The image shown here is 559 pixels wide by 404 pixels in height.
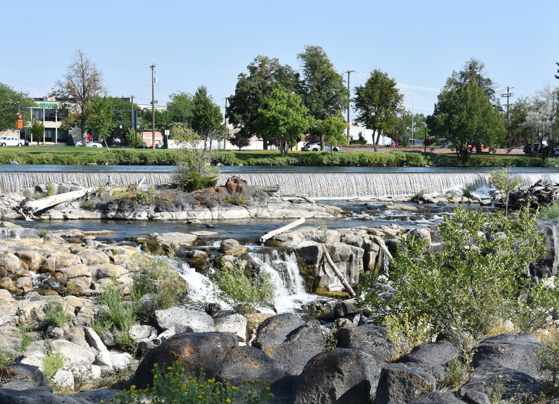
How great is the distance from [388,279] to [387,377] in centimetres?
309

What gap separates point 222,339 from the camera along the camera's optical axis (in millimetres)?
6160

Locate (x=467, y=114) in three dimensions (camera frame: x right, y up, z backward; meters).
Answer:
(16.61, 7.77, -52.36)

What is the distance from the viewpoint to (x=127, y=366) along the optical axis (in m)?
8.40

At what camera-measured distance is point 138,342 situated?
9.10 m

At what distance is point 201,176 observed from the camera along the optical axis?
23079 millimetres

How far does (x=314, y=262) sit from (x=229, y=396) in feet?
30.7

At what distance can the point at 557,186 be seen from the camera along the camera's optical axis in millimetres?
26412

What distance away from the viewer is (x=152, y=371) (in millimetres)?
5158

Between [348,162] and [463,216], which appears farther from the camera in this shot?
[348,162]

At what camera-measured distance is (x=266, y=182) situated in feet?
92.2

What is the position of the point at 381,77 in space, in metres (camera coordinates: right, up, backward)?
(9.97, 12.10, -57.88)

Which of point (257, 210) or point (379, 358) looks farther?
point (257, 210)

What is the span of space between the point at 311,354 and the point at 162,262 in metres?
5.23

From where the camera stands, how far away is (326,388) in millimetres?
5206

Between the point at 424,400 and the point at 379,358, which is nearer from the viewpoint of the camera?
the point at 424,400

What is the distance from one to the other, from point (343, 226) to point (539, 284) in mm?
10433

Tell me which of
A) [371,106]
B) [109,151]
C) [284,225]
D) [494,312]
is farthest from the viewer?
[371,106]

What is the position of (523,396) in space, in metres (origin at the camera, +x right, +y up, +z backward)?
(2.12, -1.70, -5.17)

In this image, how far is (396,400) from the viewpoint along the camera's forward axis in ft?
16.0

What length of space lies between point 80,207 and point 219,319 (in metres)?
12.5

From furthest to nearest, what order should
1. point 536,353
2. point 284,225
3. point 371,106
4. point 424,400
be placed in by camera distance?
1. point 371,106
2. point 284,225
3. point 536,353
4. point 424,400

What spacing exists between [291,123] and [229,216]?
29.9 meters
